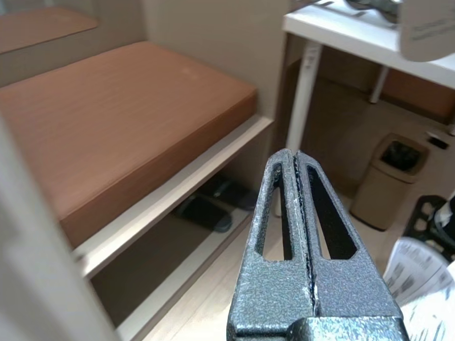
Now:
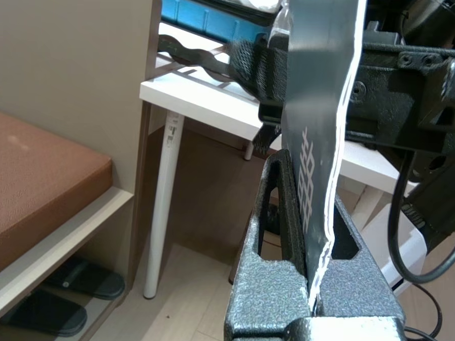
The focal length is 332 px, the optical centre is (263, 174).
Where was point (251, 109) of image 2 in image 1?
[388, 35]
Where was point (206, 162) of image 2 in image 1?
[331, 104]
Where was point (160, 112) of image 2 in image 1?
[299, 44]
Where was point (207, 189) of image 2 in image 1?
[332, 129]
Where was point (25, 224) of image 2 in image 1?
[198, 133]
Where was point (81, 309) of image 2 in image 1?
[227, 215]
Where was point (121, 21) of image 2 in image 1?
out of view
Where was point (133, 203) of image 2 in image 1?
[271, 128]
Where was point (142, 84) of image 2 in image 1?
[286, 16]
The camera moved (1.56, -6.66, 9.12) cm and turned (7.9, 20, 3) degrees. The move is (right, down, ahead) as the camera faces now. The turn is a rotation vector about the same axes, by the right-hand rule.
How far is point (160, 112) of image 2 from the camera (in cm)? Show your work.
Same point in image 1: (299, 44)
Lens distortion: small
Without the rotation = (299, 44) rotated by (-7.9, -20, -3) degrees = (177, 93)
Shift in y = 93 - 112 = -19 px
Pixels from centre = 93 - 174 = -81 px
Depth = (focal length · move down - pixels from centre · move ahead) / shift = (332 · (-6.66) - (-81) · 9.12) / (-19) = (-2211.12 - (-738.72)) / (-19) = -1472.4 / (-19) = 77.5 cm
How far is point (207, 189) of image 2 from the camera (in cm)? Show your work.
Same point in image 1: (332, 129)
Lens distortion: small
Without the rotation = (332, 129) rotated by (-7.9, -20, -3) degrees = (213, 175)
Shift in y = 175 - 189 = -14 px
Pixels from centre = 175 - 174 = 1 px
Depth = (focal length · move down - pixels from centre · move ahead) / shift = (332 · (-6.66) - 1 · 9.12) / (-14) = (-2211.12 - 9.12) / (-14) = -2220.24 / (-14) = 158.6 cm
